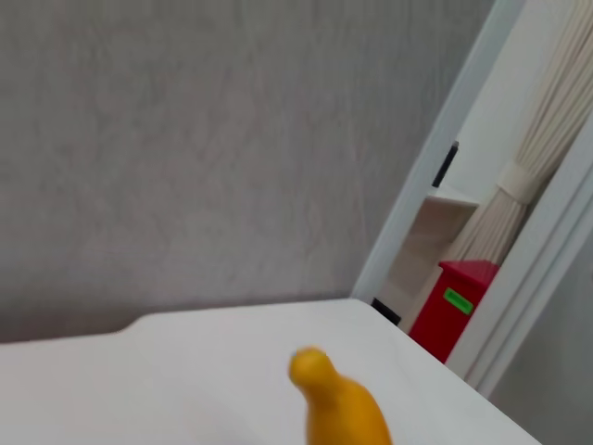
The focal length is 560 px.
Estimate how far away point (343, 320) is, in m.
0.732
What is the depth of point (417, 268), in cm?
208.6
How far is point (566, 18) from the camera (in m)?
1.797
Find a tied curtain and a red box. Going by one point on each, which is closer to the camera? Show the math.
Tied curtain: pixel (541, 140), depth ≈ 178.7 cm
Red box: pixel (454, 307), depth ≈ 148.3 cm
Comparison: 148.3 < 178.7
Answer: red box
